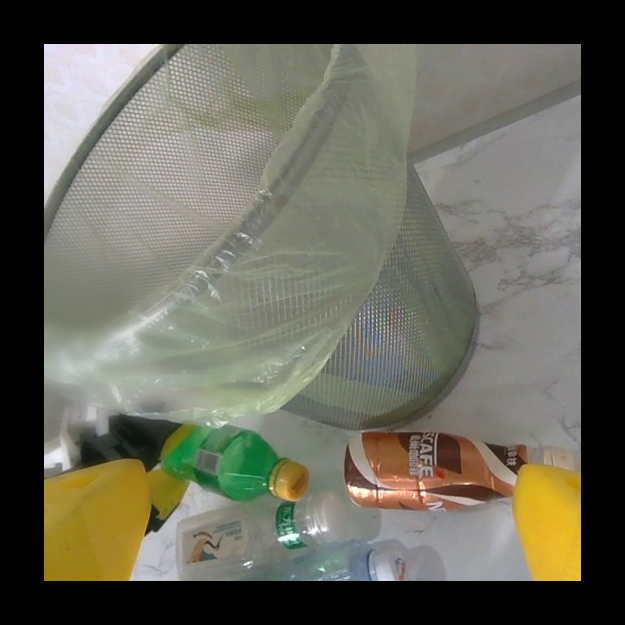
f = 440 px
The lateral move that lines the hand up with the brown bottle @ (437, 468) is 0.076 m to the right.
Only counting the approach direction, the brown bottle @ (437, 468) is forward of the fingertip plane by 0.174 m.
